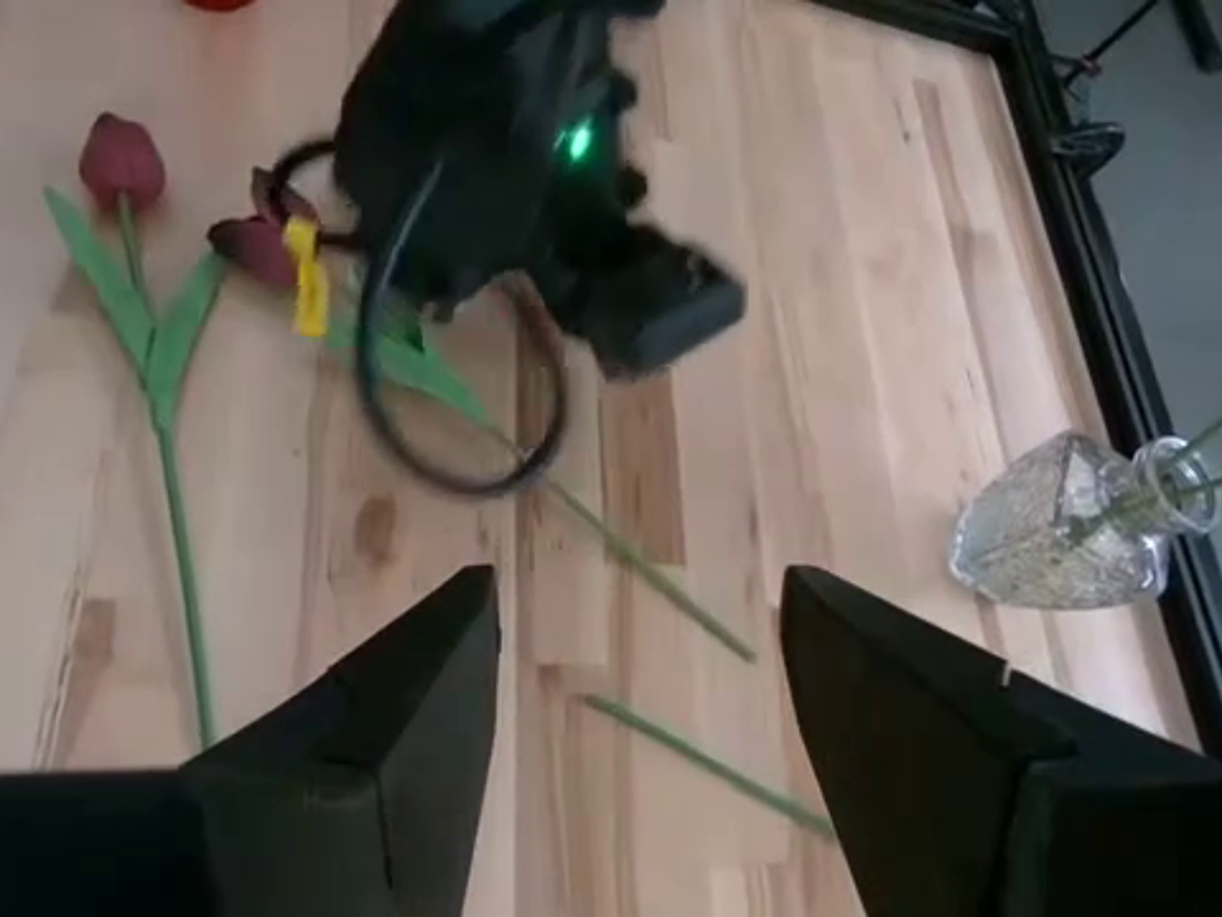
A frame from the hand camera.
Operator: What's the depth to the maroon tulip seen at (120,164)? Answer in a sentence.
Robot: Its depth is about 37.3 cm.
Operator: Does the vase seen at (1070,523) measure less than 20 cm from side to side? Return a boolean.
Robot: true
